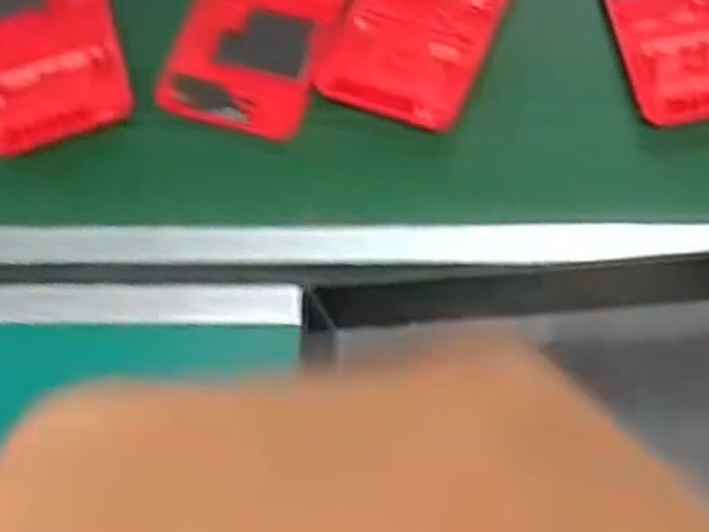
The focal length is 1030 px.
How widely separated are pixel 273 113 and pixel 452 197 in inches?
13.61

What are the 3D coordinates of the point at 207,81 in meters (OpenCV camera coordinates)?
(-0.061, -0.078, 0.440)

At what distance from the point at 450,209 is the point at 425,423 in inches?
15.53

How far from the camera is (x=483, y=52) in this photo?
42.7 cm

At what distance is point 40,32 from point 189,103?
0.258 feet

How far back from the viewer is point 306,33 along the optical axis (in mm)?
446

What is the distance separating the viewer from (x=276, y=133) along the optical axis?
0.435m

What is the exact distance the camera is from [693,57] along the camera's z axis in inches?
16.49

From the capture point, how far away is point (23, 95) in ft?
1.497

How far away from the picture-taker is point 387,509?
383 mm

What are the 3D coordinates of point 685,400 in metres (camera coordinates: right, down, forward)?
(0.122, 0.050, 0.372)

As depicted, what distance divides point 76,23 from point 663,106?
0.260 metres

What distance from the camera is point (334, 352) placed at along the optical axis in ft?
1.260

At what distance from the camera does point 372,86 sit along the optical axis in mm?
430

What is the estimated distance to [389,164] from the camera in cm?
75.1

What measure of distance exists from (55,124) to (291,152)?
295 millimetres

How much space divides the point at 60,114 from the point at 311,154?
300 mm

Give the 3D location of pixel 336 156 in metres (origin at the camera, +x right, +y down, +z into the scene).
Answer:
(-0.012, -0.079, 0.734)
